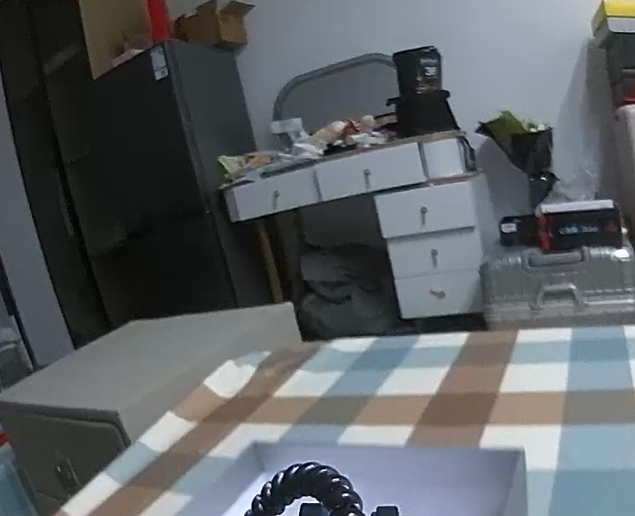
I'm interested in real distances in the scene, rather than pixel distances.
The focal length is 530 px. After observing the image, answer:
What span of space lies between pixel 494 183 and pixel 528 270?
690mm

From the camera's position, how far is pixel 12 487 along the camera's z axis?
0.793 metres

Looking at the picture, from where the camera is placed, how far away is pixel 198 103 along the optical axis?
217.2cm

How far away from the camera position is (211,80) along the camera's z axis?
2.268 m

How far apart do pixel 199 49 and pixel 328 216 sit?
3.178 feet

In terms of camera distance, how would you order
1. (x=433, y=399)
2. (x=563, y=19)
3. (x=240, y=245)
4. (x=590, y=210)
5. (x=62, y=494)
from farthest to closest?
(x=240, y=245), (x=563, y=19), (x=590, y=210), (x=62, y=494), (x=433, y=399)

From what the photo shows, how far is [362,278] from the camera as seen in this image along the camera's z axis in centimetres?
214.6

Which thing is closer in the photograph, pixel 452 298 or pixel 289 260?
pixel 452 298

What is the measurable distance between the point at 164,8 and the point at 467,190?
1727 millimetres

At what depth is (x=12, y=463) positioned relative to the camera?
0.809m

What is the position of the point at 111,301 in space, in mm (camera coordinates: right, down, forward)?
(-1076, 188, 2639)

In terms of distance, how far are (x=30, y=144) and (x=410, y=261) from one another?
7.164 feet

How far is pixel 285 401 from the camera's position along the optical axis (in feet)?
1.822

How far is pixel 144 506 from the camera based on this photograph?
1.320 feet

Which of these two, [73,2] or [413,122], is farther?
[73,2]

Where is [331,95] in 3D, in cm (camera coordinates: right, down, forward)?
(5.1, -71.1, 224.0)

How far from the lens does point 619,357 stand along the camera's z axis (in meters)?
0.462
